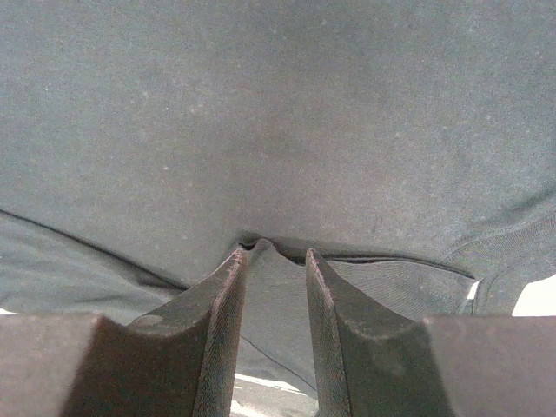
**Which is farther from the spot the photo was taken from, the cloth seen at (278, 113) or the spot at (73, 195)?**
The spot at (73, 195)

**What's the z-distance of the spot at (308, 106) from the camera?**
About 7.7 inches

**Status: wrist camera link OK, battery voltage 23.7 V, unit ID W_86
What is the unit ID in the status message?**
W_86

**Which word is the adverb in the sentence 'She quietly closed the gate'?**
Quietly

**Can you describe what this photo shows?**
A robot gripper's two dark fingers reach in from the bottom edge over a dark grey piece of fabric with folds and seams, lying on a pale surface.

**I need to know which of the spot at (503, 182) and the spot at (314, 378) is farther from the camera.**
The spot at (314, 378)

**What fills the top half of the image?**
Dark grey fabric

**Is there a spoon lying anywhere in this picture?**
No, there isn't.

